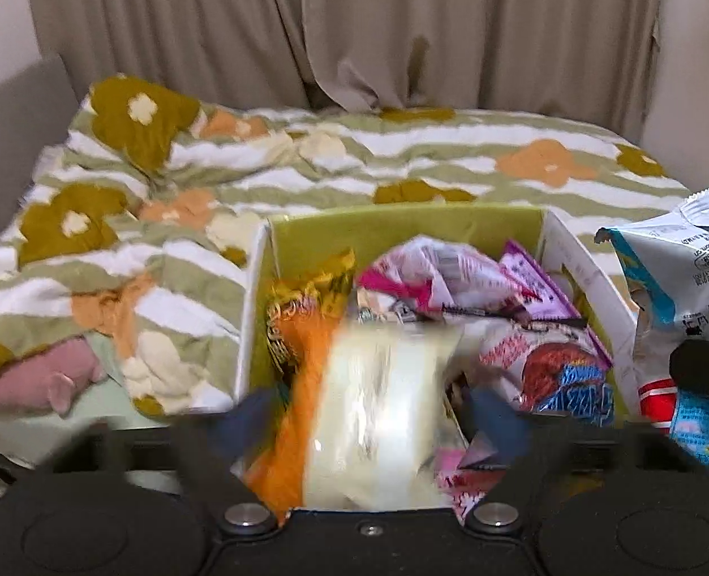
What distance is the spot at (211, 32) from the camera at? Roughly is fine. Approx. 112 centimetres.
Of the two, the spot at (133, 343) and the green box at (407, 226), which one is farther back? The spot at (133, 343).
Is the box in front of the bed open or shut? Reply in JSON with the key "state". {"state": "open"}
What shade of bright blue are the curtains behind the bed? The curtains aren't blue; they are a brownish-taupe colour.
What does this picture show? A gripper is at an open box of colourful packaged snacks, with a bed covered in a striped, flowered quilt and drawn curtains behind it.
